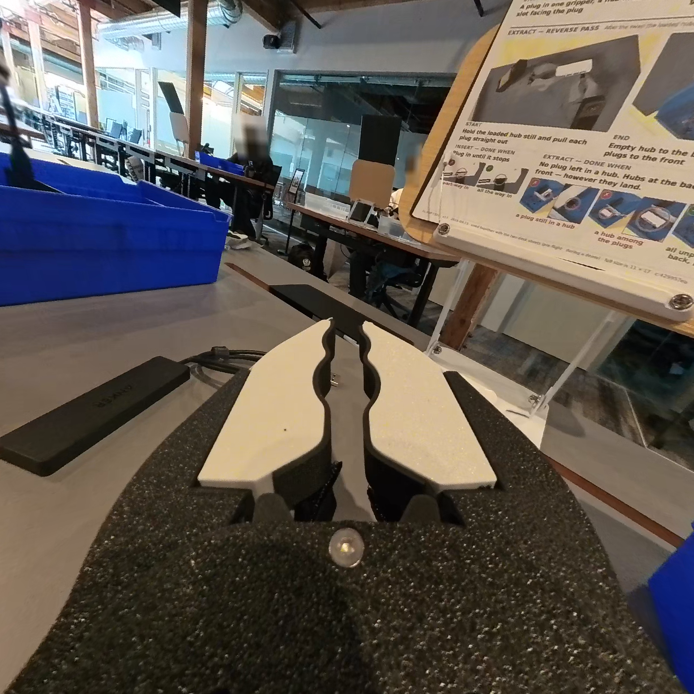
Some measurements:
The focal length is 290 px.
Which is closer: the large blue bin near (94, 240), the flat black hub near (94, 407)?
the flat black hub
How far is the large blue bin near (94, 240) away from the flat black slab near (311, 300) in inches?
11.3 inches
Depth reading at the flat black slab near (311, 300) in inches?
19.7 inches
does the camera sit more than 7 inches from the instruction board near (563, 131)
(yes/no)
yes
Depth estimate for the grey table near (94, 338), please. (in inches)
10.1 inches
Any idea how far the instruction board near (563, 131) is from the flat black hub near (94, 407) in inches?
17.1 inches
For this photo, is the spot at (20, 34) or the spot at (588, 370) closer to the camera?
the spot at (588, 370)
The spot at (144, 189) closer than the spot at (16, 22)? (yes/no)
yes
